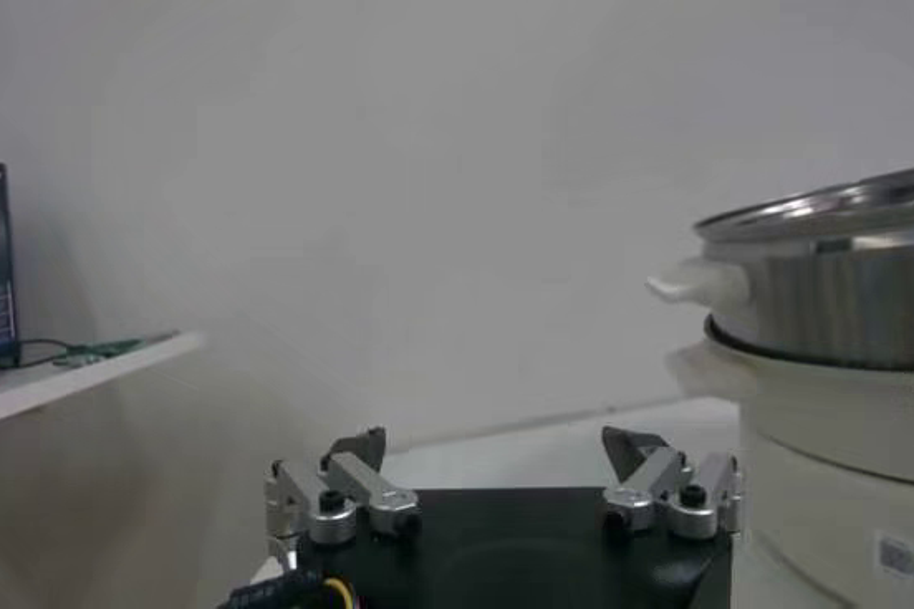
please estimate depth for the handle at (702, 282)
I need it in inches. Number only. 12.4
